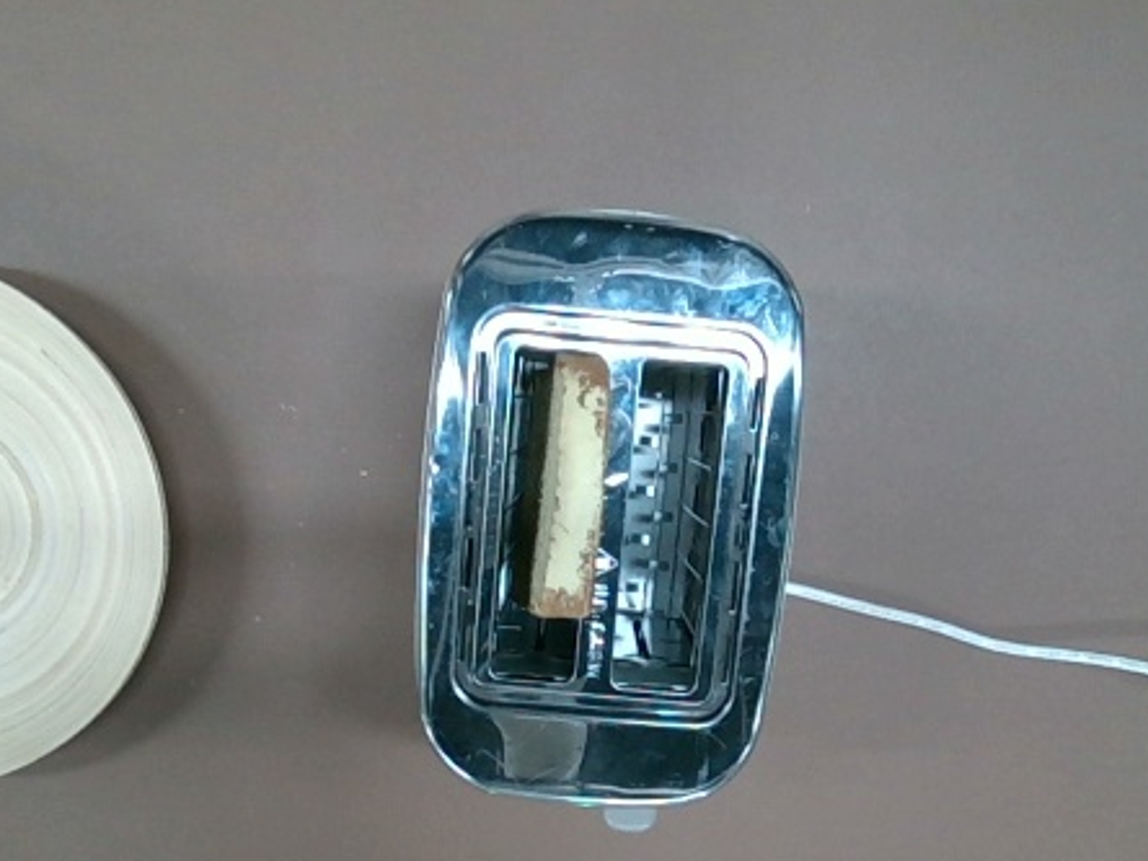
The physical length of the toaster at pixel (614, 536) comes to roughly 24.6 centimeters.
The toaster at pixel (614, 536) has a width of 15.5 centimeters.
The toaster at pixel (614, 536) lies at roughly 42.0 centimeters from the camera.
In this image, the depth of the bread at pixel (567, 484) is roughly 40.1 centimeters.
